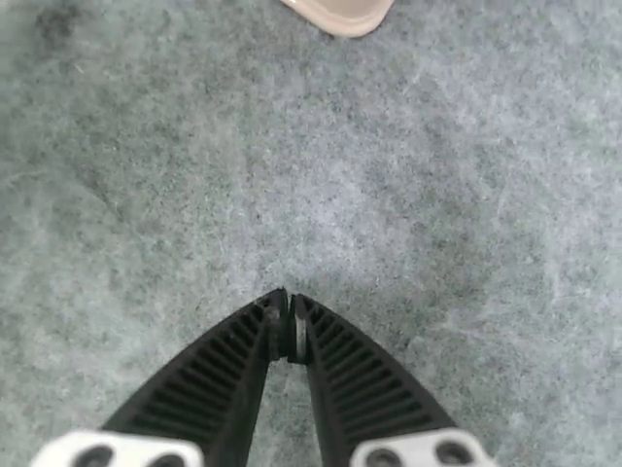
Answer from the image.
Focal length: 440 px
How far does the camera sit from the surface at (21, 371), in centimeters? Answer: 12.8 cm
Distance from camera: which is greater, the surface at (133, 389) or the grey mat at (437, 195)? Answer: The grey mat at (437, 195)
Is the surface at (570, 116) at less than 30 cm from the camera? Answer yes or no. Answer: Yes
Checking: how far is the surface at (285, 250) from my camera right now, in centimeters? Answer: 15.5 cm
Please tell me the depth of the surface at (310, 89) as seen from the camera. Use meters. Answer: 0.166 m
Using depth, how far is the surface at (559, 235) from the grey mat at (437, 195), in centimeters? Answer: 5.7 cm
